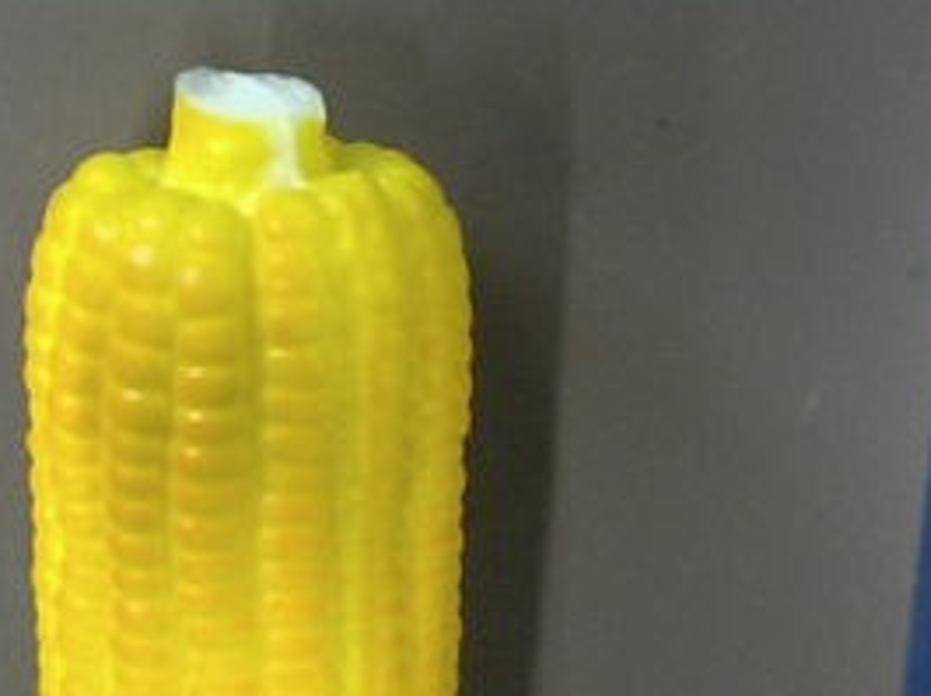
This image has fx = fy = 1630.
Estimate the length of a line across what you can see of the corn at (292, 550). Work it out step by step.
Real size ≈ 4.8 cm
Edge pixels: (36, 550), (456, 550)
Size in the image = 456 - 36 = 420 px
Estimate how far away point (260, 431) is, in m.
0.170
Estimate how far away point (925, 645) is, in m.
0.232
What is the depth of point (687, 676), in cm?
23.0
